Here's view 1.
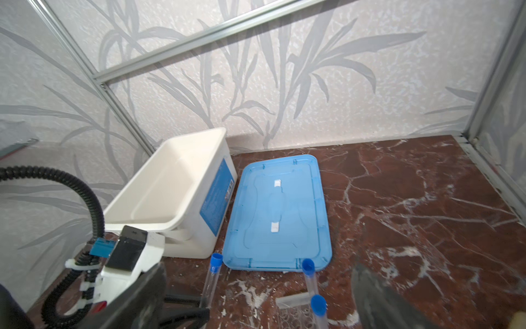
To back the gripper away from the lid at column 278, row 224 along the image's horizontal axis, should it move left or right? Left.
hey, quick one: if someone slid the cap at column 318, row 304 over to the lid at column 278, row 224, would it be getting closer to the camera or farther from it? Farther.
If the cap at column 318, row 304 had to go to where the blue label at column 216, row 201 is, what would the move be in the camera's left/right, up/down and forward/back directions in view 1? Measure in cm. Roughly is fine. 17 centimeters left / 5 centimeters up / 29 centimeters forward.
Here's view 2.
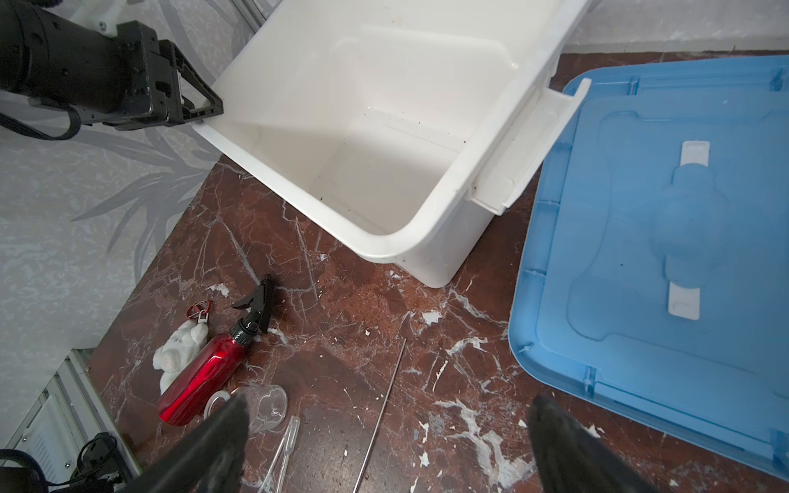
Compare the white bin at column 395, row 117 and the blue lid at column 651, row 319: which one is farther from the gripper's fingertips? The white bin.
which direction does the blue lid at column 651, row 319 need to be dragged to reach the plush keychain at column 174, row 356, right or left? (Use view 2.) Left.
